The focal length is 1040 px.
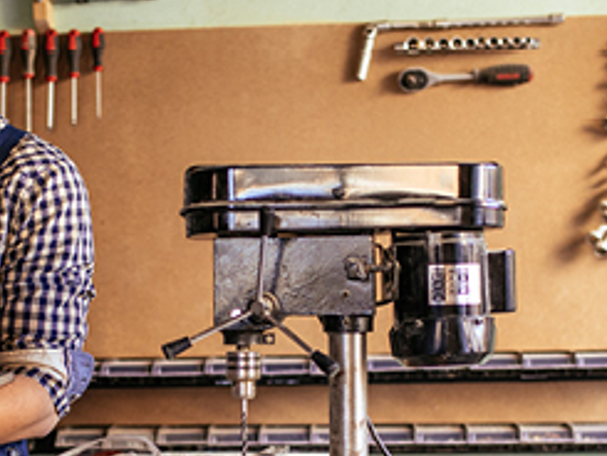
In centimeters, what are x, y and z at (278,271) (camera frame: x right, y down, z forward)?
(-3, 5, 128)

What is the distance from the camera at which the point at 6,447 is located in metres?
1.44

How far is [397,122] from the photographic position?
10.1 feet

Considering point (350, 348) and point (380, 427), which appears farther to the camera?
point (380, 427)

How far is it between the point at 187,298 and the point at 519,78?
1.16 meters

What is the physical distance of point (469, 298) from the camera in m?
1.29

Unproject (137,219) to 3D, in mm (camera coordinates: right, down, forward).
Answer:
(-498, -26, 3108)

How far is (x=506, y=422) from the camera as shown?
305cm

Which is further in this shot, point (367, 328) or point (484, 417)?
point (484, 417)

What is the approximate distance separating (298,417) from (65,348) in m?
1.71

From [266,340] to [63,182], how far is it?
1.32ft

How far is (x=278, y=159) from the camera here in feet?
10.2

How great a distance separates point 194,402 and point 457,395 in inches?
30.4

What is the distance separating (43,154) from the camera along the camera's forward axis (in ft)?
4.99

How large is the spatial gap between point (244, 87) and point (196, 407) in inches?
37.8

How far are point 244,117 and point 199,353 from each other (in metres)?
0.71

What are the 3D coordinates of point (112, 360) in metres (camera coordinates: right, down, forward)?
(-0.55, 0.38, 2.98)

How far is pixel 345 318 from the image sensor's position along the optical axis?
129 cm

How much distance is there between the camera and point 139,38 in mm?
3112

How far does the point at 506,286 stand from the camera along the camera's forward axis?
1365 millimetres
